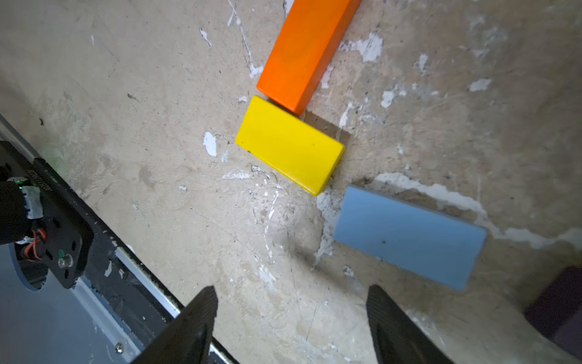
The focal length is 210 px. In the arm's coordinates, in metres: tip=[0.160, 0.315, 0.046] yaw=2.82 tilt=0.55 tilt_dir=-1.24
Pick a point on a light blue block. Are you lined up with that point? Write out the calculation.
Light blue block: at (409, 236)
Going straight down, the gripper lands at: (311, 264)
Gap right in the picture: about 0.052 m
Gap up in the picture: about 0.027 m
Picture right, in the arm's axes = (cos(yaw), sin(yaw)) = (cos(2.82), sin(2.82)) = (-0.949, 0.316)
Picture up, in the arm's axes = (-sin(yaw), cos(yaw)) = (-0.316, -0.949)
Move = gap right * picture right + gap up * picture up = 0.052 * (-0.949, 0.316) + 0.027 * (-0.316, -0.949) = (-0.058, -0.009) m
New position = tip + move = (0.160, 0.315) + (-0.058, -0.009) = (0.102, 0.306) m
Length of the move = sqrt((-0.058)^2 + (-0.009)^2) = 0.059 m
Lined up (within 0.02 m)? 0.059 >= 0.02, so no
